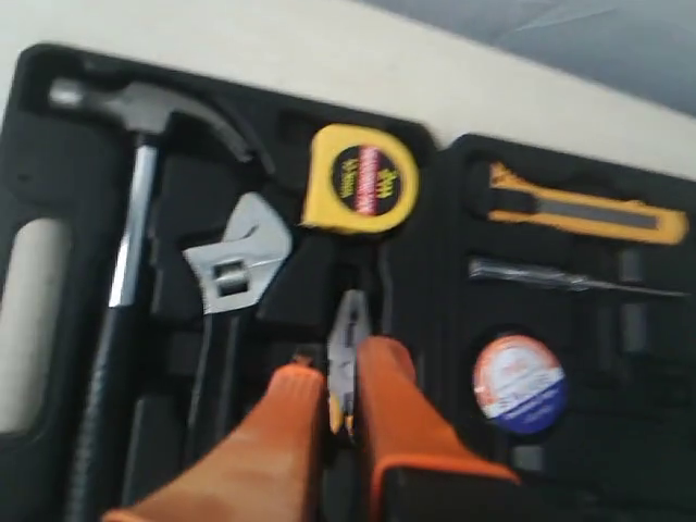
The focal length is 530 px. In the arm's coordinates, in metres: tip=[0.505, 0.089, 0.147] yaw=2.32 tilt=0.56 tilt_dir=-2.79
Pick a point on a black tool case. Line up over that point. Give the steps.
Black tool case: at (612, 461)
Spot straight below the gripper: (268, 347)
Offset right in the picture ~ 0.185 m
Offset up in the picture ~ -0.059 m
Picture right, in the arm's axes = (cos(yaw), sin(yaw)) = (cos(2.32), sin(2.32)) = (-0.681, 0.732)
Picture up, in the arm's axes = (-sin(yaw), cos(yaw)) = (-0.732, -0.681)
Move = offset right * picture right + offset up * picture up = 0.185 * (-0.681, 0.732) + (-0.059) * (-0.732, -0.681) = (-0.083, 0.176) m
Target = tip + move = (0.505, 0.089) + (-0.083, 0.176) = (0.422, 0.265) m
Length of the move = sqrt((-0.083)**2 + 0.176**2) = 0.195 m
Lined up before the move (within 0.02 m)? 0.195 >= 0.02, so no
